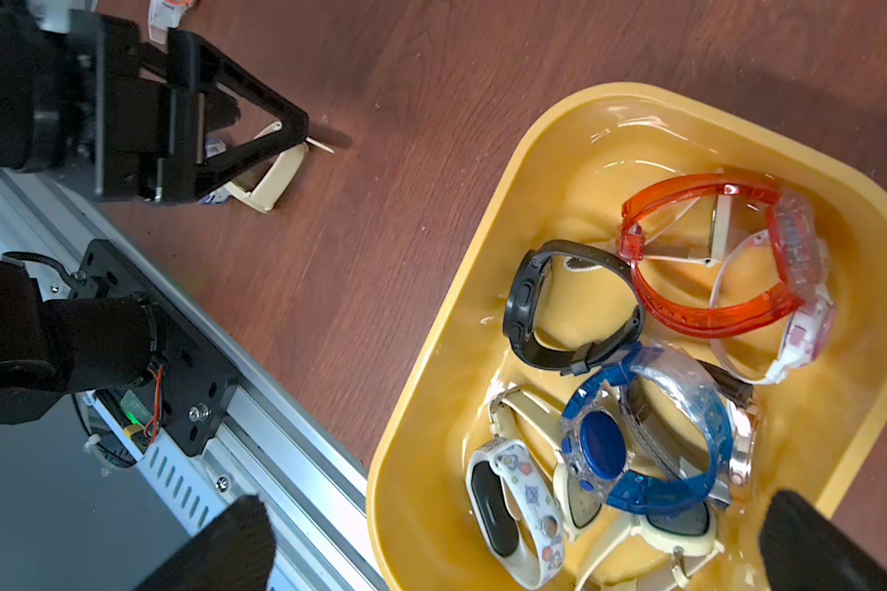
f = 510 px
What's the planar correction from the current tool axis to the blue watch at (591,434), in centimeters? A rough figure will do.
3 cm to the right / 10 cm down

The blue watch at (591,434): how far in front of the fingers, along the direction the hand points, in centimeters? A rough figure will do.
11 cm

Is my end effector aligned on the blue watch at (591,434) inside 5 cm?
No

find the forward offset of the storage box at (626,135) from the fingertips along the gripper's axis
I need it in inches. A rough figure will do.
7 in

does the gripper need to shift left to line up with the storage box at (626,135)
No

